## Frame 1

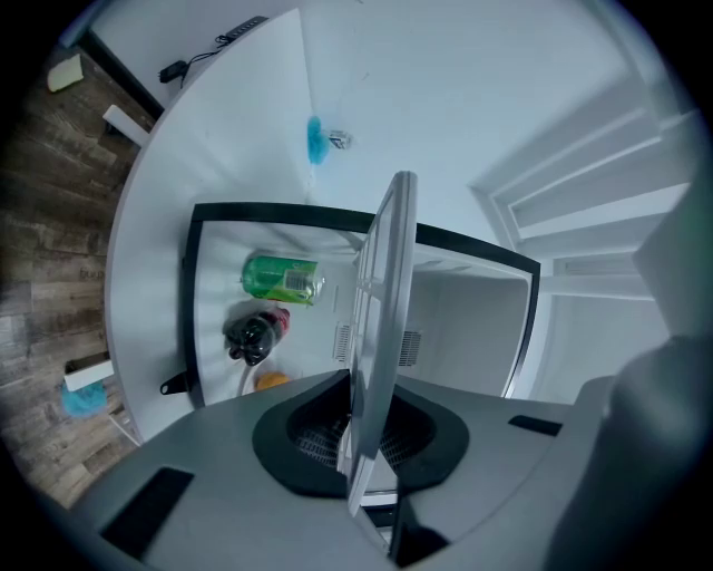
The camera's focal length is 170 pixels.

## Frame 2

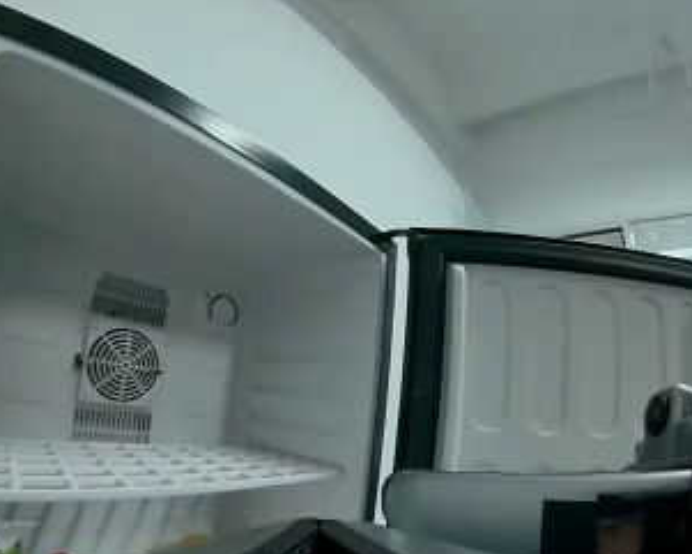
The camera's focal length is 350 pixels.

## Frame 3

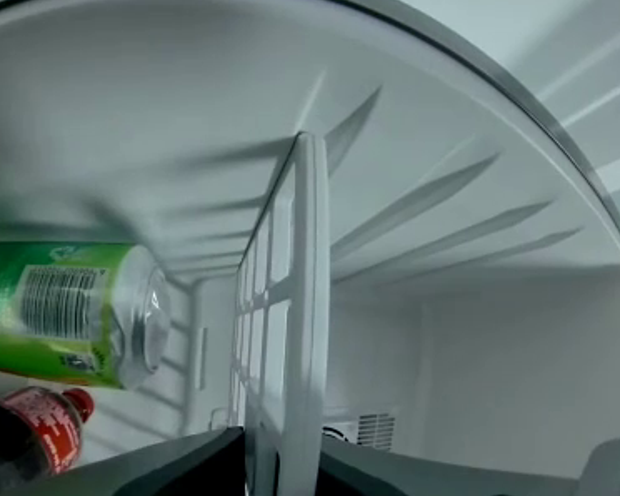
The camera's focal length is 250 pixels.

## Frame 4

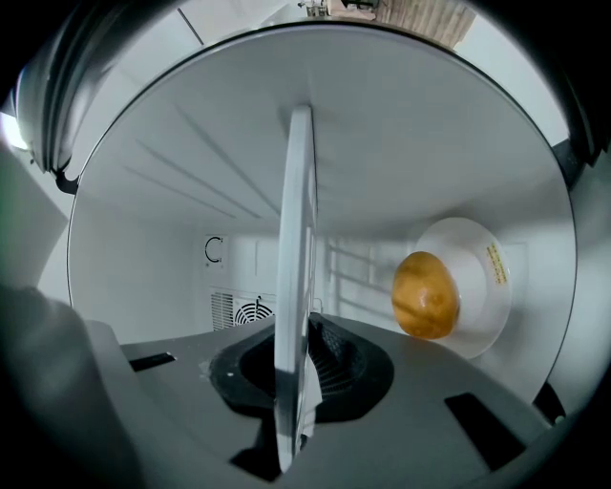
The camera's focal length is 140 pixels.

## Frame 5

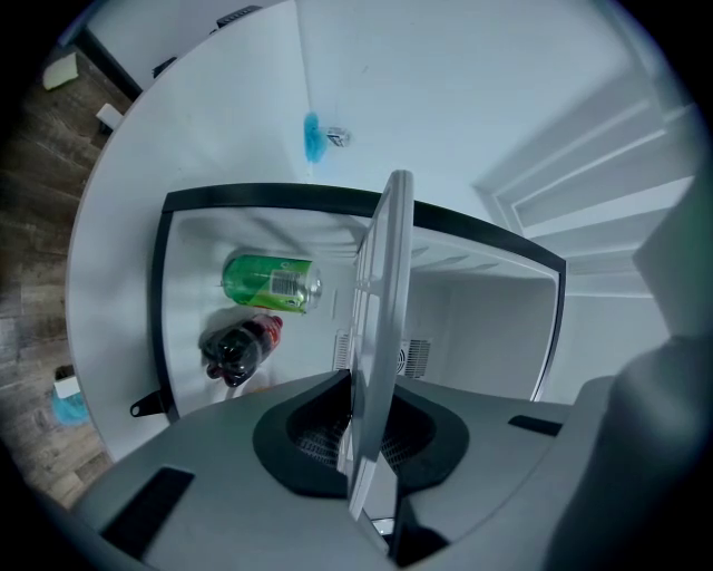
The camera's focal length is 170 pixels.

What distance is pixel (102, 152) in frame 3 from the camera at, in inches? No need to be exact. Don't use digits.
two inches
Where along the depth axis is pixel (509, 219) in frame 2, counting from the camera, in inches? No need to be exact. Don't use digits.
one hundred two inches
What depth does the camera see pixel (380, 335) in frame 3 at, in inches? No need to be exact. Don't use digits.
ten inches
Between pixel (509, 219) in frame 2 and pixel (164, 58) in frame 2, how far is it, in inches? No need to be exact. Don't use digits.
ninety-seven inches
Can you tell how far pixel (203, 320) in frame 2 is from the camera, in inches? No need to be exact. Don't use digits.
sixteen inches
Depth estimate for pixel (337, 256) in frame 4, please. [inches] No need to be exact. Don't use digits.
eight inches
